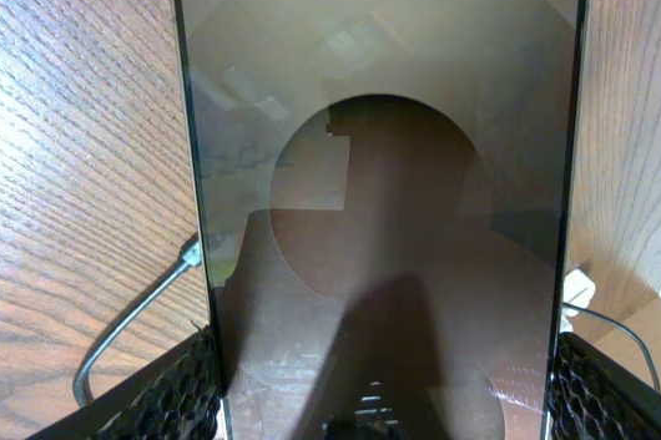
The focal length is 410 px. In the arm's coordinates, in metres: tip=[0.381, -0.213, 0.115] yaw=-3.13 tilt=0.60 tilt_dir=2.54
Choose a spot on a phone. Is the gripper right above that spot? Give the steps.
Phone: at (381, 101)
Spot straight below the gripper: (373, 359)
Error right in the picture ~ 0.016 m
Error up in the picture ~ 0.051 m
Picture right, in the arm's axes = (cos(yaw), sin(yaw)) = (cos(-3.13), sin(-3.13)) = (-1.000, -0.012)
Picture up, in the arm's axes = (-sin(yaw), cos(yaw)) = (0.012, -1.000)
Move = error right * picture right + error up * picture up = 0.016 * (-1.000, -0.012) + 0.051 * (0.012, -1.000) = (-0.015, -0.051) m
New position = tip + move = (0.381, -0.213) + (-0.015, -0.051) = (0.366, -0.264) m
Distance to move = sqrt((-0.015)**2 + (-0.051)**2) = 0.053 m
Lined up (within 0.02 m)? 0.053 >= 0.02, so no
